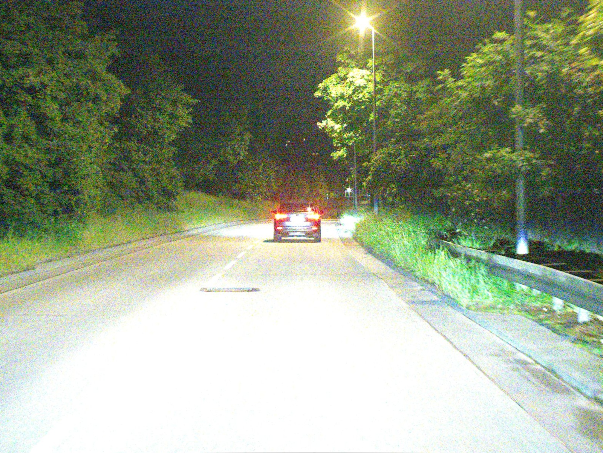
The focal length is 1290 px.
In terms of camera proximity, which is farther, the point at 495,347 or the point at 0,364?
the point at 495,347

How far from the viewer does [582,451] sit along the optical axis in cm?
791

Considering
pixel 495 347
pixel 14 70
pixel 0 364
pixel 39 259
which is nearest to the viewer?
pixel 0 364

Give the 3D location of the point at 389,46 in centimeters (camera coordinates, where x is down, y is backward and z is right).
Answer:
(-726, -5242, 356)

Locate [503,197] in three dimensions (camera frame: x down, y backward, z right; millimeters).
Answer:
(-507, -22524, 3524)

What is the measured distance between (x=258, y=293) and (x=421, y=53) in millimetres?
33836

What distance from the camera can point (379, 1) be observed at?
55.3m

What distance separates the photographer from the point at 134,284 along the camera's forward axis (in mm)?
22486

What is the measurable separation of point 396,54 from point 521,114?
35.8 m

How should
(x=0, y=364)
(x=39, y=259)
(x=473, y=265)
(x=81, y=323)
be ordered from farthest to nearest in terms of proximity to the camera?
1. (x=39, y=259)
2. (x=473, y=265)
3. (x=81, y=323)
4. (x=0, y=364)

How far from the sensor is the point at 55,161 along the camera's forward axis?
2945cm

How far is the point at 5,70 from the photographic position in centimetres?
2950

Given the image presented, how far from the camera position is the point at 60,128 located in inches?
1248

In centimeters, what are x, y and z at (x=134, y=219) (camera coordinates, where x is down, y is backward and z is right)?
(-25, -4337, -562)

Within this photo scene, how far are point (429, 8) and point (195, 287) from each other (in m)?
34.2

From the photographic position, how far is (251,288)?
71.7 ft

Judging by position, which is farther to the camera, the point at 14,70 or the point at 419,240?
the point at 14,70

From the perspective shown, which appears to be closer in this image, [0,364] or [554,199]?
[0,364]

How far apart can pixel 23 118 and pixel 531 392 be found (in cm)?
2175

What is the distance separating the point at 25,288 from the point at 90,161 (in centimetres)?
934

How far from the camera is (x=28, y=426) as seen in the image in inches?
335

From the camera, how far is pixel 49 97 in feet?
99.5

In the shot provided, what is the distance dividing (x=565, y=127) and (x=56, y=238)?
15.0 metres
